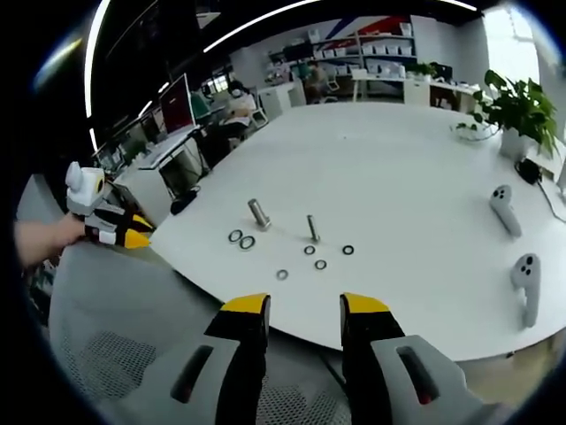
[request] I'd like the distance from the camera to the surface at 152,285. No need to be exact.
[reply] About 33 cm.
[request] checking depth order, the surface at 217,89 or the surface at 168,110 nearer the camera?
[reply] The surface at 168,110.
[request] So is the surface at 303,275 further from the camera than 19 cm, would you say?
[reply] Yep.
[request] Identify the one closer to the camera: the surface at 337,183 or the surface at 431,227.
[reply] The surface at 431,227.
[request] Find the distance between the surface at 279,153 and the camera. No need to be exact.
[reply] About 61 cm.
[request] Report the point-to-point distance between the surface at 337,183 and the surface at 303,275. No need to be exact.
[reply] About 23 cm.
